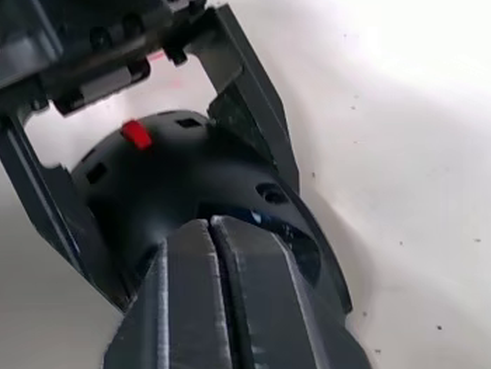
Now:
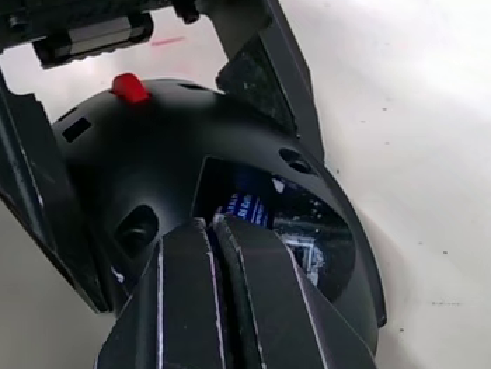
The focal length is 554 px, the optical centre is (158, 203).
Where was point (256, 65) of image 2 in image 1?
[235, 106]
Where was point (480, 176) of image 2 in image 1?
[433, 167]
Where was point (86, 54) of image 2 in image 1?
[97, 99]
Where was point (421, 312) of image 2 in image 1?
[380, 297]
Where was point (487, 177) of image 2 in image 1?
[439, 167]
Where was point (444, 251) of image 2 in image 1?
[400, 242]
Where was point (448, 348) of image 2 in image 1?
[400, 325]
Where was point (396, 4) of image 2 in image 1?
out of view
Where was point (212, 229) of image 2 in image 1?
on the gripper
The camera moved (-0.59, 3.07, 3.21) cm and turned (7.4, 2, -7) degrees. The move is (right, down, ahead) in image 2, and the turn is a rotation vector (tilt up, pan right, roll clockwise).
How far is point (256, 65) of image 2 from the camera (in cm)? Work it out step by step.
Match in image 1: (235, 106)
Lens distortion: small
Corrected for the turn = (235, 106) rotated by (-7.4, -2, 7) degrees = (221, 187)
Disparity in y = 187 - 65 = 122 px
Pixels from centre = 187 - 203 = -16 px
Depth = (focal length * move down - pixels from centre * move ahead) / disparity = (554 * 3.07 - (-16) * 3.21) / 122 = (1700.78 - (-51.36)) / 122 = 1752.14 / 122 = 14.4 cm
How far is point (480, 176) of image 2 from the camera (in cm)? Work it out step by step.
Match in image 1: (433, 167)
Lens distortion: small
Corrected for the turn = (433, 167) rotated by (-7.4, -2, 7) degrees = (408, 271)
Disparity in y = 271 - 176 = 95 px
Pixels from centre = 271 - 203 = 68 px
Depth = (focal length * move down - pixels from centre * move ahead) / disparity = (554 * 3.07 - 68 * 3.21) / 95 = (1700.78 - 218.28) / 95 = 1482.5 / 95 = 15.6 cm
